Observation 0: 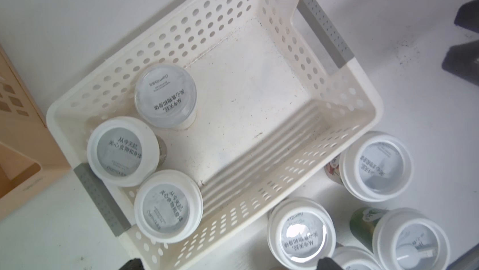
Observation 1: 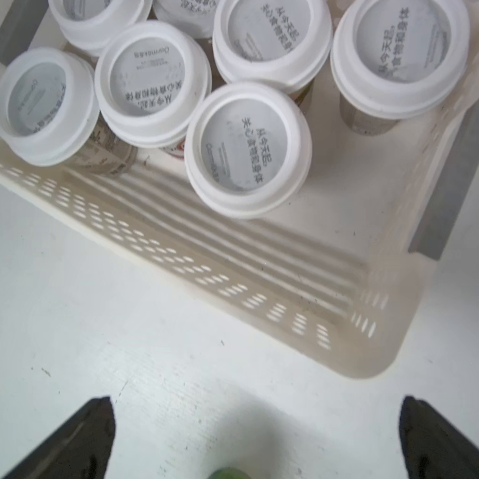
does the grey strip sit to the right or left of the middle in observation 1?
right
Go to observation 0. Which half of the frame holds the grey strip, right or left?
left
